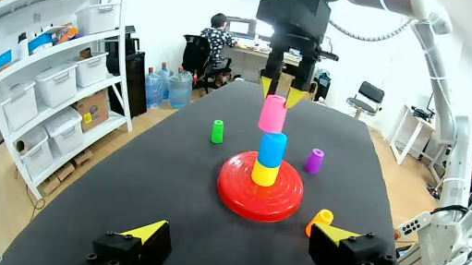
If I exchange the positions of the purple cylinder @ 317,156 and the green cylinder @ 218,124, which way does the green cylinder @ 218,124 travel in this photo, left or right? right
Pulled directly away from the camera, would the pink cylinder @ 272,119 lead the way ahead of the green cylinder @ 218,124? no
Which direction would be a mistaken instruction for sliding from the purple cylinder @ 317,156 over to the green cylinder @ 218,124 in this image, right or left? right
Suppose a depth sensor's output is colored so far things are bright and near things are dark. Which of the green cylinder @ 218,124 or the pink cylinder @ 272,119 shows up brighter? the green cylinder
